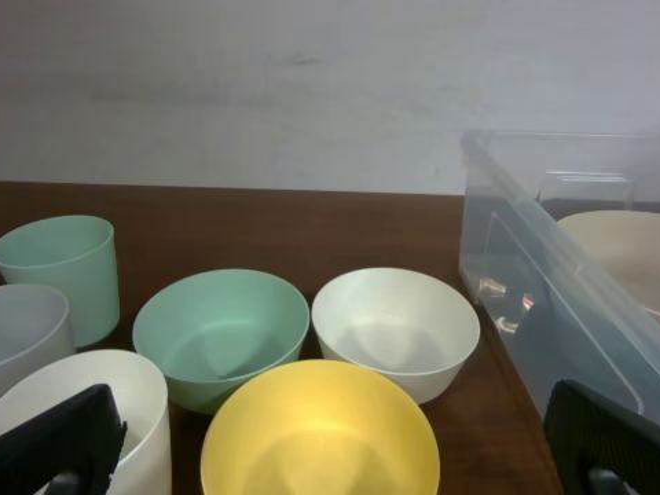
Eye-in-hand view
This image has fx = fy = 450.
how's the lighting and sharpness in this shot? a bit dim and slightly soft
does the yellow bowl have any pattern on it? no, it's a plain solid yellow with no visible pattern.
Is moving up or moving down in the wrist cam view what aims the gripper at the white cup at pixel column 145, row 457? down
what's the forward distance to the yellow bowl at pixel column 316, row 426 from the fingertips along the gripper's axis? 134 millimeters
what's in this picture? several plastic bowls and cups in green, white and yellow sit on a dark brown table beside a clear plastic bin, with black gripper fingers at the bottom edges.
